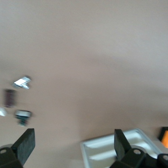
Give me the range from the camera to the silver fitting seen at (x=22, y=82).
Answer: Somewhere near 47.2 cm.
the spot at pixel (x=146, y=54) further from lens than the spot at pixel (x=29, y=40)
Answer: yes
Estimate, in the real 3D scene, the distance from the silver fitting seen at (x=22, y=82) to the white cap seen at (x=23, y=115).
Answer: Roughly 12.6 cm in a straight line.
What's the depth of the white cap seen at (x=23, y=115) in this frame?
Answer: I'd estimate 49.8 cm.
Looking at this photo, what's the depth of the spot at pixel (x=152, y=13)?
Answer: It's 48.2 cm away.
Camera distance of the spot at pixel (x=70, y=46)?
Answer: Approximately 47.1 cm.
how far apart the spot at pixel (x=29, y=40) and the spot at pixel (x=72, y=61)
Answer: Just about 15.7 cm.
